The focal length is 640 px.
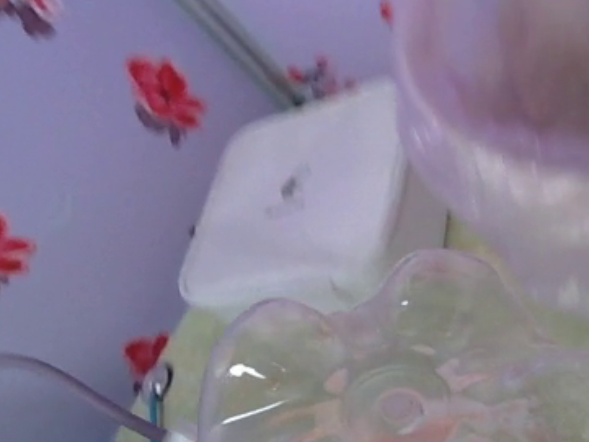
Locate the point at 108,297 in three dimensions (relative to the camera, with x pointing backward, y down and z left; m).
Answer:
(-0.810, 0.094, 0.223)

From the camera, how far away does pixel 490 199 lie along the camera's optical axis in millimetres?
197

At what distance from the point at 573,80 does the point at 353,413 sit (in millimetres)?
345

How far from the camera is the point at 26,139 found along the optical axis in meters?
0.737

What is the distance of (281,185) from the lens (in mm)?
646

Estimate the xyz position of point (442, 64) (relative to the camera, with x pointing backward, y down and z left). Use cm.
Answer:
(-26.7, -6.7, -6.4)

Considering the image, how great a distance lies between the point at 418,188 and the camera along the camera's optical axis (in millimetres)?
561

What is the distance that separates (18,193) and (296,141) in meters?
0.311

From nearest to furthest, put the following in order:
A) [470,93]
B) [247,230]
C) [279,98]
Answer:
[470,93] → [247,230] → [279,98]

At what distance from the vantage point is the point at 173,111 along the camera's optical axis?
33.04 inches

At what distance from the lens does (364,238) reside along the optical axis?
52.5 cm

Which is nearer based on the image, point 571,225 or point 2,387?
point 571,225

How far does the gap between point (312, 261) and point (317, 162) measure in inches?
4.75

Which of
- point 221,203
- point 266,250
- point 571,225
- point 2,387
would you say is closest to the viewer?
point 571,225

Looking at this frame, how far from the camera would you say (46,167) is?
0.752 m

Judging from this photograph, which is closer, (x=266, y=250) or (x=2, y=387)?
(x=266, y=250)

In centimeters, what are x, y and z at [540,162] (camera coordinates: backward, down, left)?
(-18.2, -1.8, -7.3)

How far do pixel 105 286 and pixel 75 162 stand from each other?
0.499ft

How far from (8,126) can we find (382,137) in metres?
0.409

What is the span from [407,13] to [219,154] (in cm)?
62.9

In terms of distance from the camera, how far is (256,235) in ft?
2.052

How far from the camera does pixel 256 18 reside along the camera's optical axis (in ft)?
2.699

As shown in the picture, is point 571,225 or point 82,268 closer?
point 571,225
